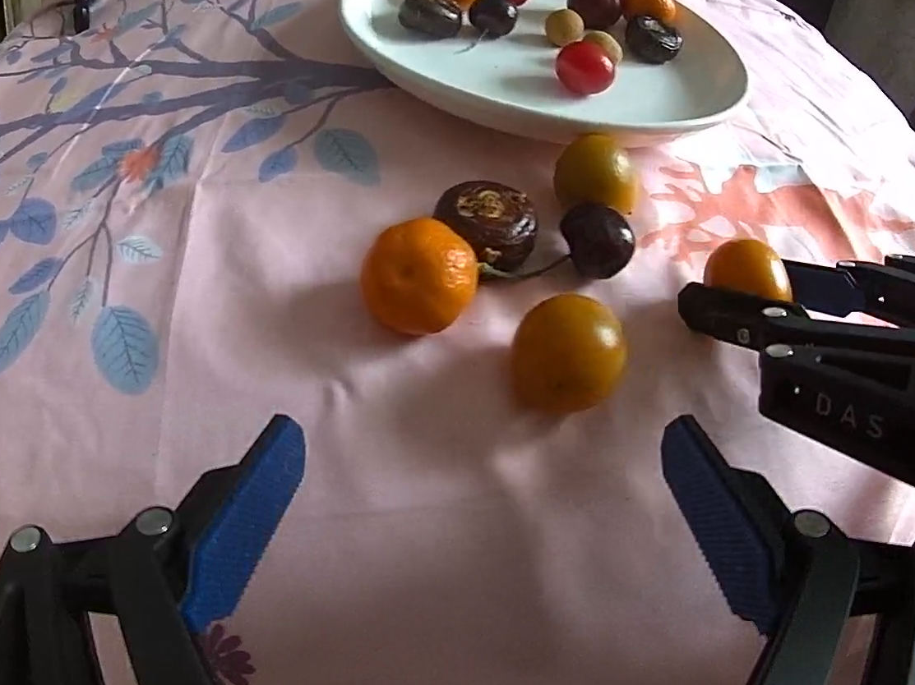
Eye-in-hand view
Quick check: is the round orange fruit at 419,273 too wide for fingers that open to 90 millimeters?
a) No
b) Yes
a)
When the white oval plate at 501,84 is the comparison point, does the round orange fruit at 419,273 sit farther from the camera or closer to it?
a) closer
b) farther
a)
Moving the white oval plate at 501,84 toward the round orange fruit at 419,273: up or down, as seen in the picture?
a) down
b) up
a)
